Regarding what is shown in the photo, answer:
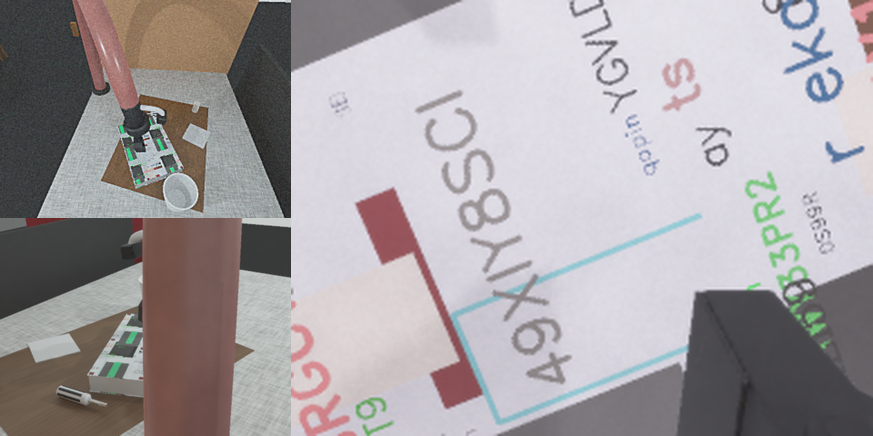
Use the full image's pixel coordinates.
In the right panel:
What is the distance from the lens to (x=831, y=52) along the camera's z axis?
0.16 metres

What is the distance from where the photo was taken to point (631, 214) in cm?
15.8

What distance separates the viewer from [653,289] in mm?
163

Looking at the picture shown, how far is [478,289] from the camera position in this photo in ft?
0.51

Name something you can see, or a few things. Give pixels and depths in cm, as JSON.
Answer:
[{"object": "book", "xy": [424, 92], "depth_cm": 14.6}]

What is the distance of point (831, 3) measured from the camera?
0.509 ft

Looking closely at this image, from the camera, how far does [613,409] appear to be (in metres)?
0.17
